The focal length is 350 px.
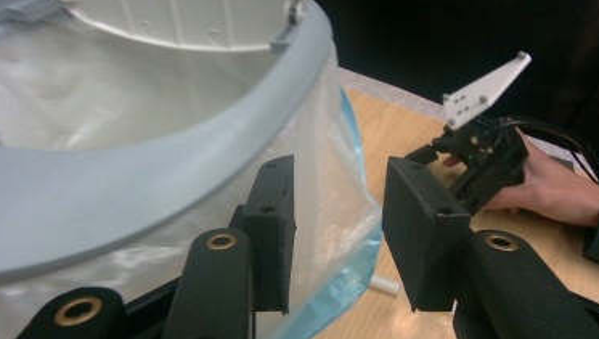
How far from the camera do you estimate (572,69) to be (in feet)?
3.379

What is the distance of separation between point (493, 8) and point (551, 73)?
0.271 meters

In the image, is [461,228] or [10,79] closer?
[461,228]

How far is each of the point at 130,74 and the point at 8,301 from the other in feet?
0.686

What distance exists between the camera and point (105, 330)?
0.051 m

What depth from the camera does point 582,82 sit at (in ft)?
3.384

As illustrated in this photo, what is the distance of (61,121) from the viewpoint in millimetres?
239

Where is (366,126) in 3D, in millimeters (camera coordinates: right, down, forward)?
(102, -65, 526)

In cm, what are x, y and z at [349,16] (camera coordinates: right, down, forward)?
(19.8, -60.6, 138.8)

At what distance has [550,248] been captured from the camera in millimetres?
361

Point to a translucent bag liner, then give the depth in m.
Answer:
(330,175), 0.165 m

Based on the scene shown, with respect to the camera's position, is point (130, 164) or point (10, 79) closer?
point (130, 164)

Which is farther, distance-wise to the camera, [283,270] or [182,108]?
[182,108]

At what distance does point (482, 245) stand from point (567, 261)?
37.7 cm

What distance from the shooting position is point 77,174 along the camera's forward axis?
8.6 cm

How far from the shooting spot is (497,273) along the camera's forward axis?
0.061m

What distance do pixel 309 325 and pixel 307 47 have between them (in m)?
0.134

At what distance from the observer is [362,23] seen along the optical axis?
1.369m
